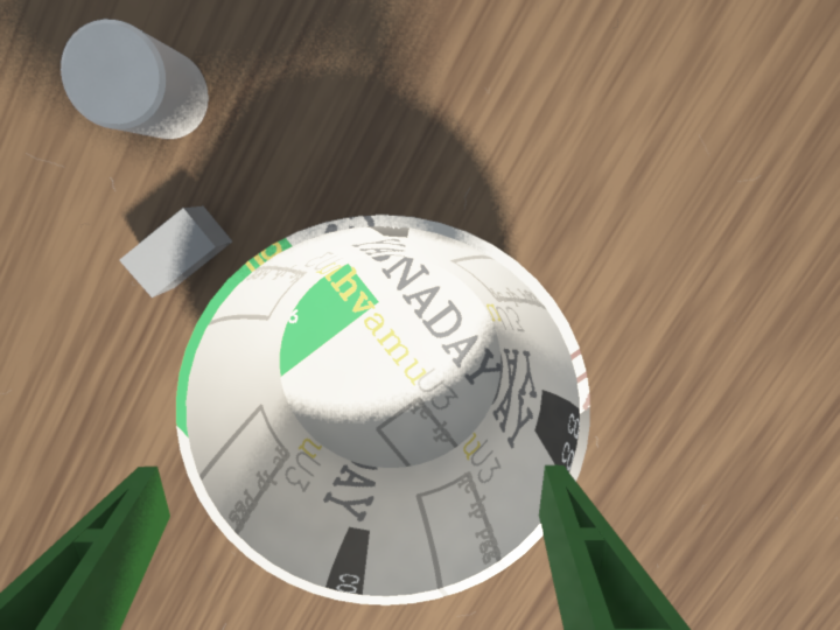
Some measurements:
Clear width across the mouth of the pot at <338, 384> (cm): 12
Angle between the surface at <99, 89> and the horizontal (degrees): 0
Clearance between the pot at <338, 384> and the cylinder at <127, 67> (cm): 5
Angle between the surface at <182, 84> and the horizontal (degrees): 90
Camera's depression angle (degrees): 78
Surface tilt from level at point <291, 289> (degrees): 72
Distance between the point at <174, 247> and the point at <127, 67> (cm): 6
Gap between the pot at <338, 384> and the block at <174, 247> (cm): 2
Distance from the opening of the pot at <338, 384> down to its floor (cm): 6
